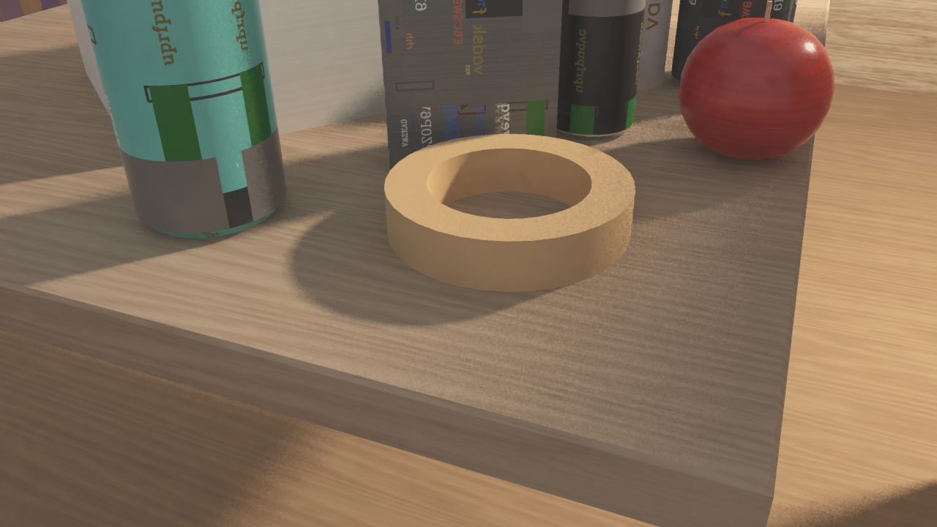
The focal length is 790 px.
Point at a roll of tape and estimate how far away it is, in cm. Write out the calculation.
Location: (509, 242)
Endpoints: (386, 212), (632, 212)
Apparent span = 632 - 386 = 246 px
Real span ≈ 10.7 cm
Distance from the camera = focal length × real span / apparent span = 790 × 10.7 / 246 = 34.4 cm
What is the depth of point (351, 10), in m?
0.470
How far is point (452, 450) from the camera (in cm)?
27.8
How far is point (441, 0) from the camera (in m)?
0.386
